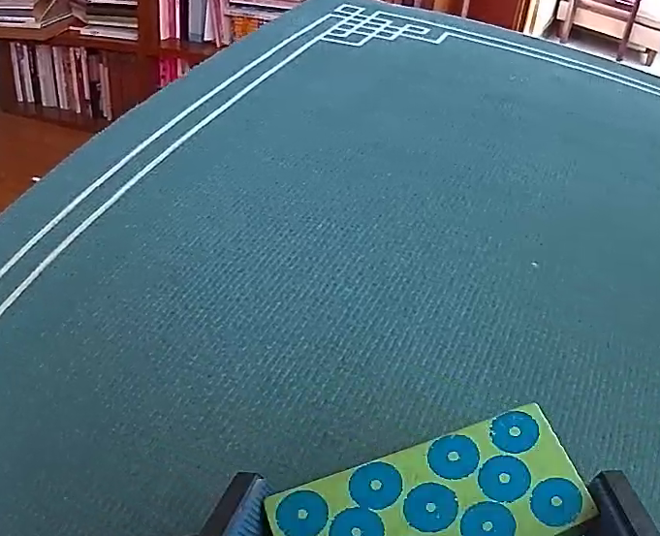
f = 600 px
Query: Estimate how far from the lens the green block at pixel [431, 522] is. Round it.
Result: Approximately 0.10 m
Query: Estimate how far from the lens the spot at pixel [374, 310] is. Round it.
Result: Approximately 0.19 m
Query: Estimate how far from the lens the spot at pixel [588, 408] is. Round it.
Result: Approximately 0.16 m
Query: Estimate how far from the lens the spot at pixel [654, 9] is. Round it.
Result: Approximately 2.61 m
Query: Estimate how far from the lens the spot at pixel [480, 435] is. Round it.
Result: Approximately 0.11 m
Query: Estimate how far from the lens the spot at pixel [626, 440] is. Round it.
Result: Approximately 0.15 m
